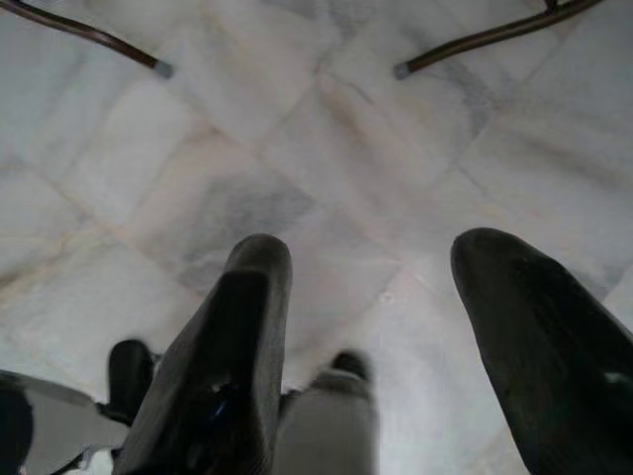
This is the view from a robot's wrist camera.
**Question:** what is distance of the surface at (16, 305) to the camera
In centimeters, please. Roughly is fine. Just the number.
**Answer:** 66

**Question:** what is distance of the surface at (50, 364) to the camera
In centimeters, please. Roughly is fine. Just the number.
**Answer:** 65

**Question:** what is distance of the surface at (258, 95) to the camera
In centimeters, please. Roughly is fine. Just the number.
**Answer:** 70

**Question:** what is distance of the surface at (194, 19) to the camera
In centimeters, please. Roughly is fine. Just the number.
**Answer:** 73

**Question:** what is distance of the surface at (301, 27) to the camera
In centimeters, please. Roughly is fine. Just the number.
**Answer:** 72

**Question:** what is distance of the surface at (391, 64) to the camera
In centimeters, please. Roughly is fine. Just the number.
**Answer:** 70

